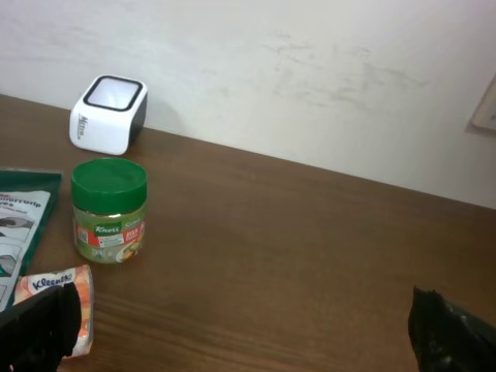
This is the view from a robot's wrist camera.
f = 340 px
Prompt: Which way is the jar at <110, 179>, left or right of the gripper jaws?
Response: Left.

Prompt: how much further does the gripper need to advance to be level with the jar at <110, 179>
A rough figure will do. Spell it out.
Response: Twenty-one centimetres.

